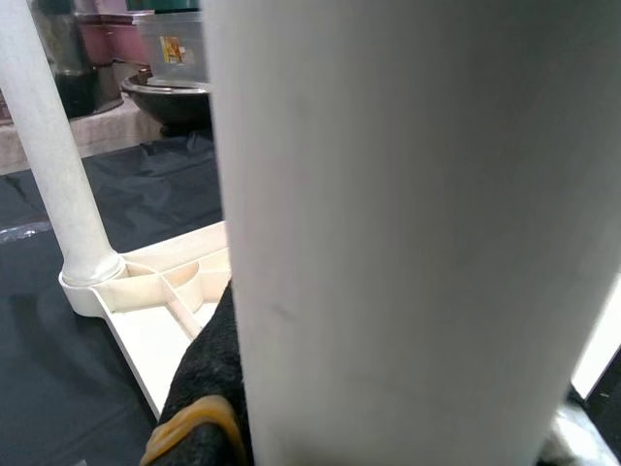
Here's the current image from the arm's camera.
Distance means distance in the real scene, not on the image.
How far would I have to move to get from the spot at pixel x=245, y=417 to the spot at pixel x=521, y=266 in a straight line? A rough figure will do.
about 0.05 m

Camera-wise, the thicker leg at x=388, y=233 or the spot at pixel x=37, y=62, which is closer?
the thicker leg at x=388, y=233

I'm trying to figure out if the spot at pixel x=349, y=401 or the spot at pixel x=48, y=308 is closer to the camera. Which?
the spot at pixel x=349, y=401

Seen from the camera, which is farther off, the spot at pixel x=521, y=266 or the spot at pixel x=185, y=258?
the spot at pixel x=185, y=258

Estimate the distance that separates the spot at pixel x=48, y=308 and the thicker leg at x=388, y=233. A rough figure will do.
about 0.35 m

